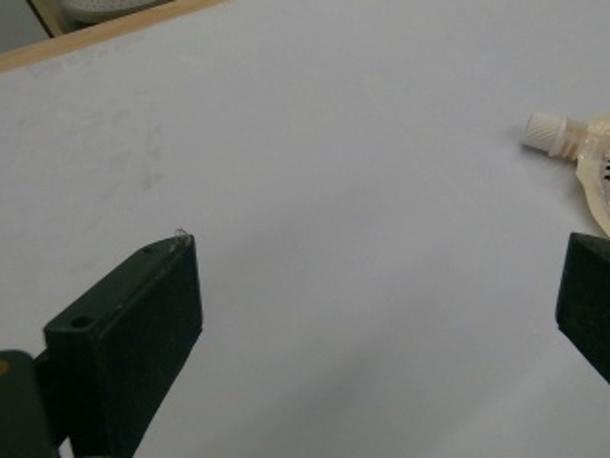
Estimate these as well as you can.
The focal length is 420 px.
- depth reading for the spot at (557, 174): 0.20 m
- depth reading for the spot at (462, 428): 0.14 m
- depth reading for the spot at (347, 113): 0.25 m
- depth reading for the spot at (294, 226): 0.20 m
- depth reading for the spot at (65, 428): 0.07 m
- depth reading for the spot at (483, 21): 0.30 m
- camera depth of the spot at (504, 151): 0.21 m
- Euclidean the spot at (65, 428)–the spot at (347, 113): 0.22 m
